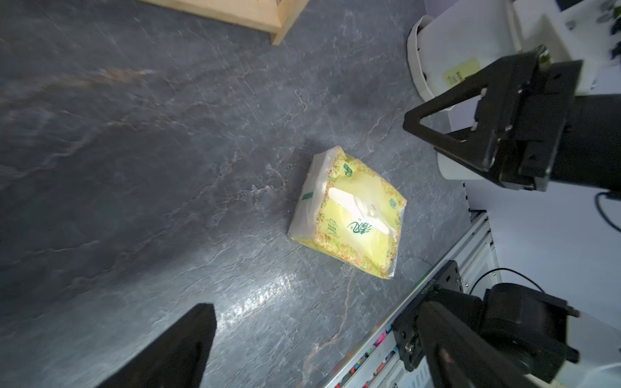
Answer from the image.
measured fingertip distance to the loose pack: 124 mm
